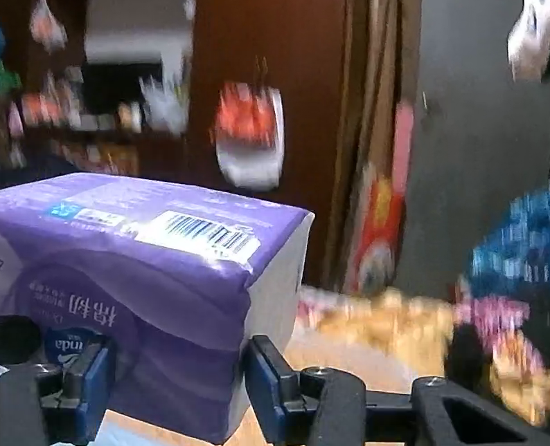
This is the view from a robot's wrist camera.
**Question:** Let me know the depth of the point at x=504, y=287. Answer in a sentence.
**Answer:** The point at x=504, y=287 appears at a camera distance of 4.2 ft.

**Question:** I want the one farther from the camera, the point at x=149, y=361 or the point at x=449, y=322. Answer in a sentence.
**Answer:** As for the point at x=149, y=361 and the point at x=449, y=322, the farther away is the point at x=449, y=322.

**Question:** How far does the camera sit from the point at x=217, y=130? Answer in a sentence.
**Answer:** In this image, the depth of the point at x=217, y=130 is roughly 7.9 ft.

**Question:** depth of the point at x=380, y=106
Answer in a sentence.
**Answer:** From the lens, the point at x=380, y=106 is about 8.3 ft away.

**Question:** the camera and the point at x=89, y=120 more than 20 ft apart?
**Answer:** Nope.

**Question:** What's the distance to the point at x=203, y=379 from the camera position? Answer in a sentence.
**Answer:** The distance from the camera to the point at x=203, y=379 is 0.4 ft.

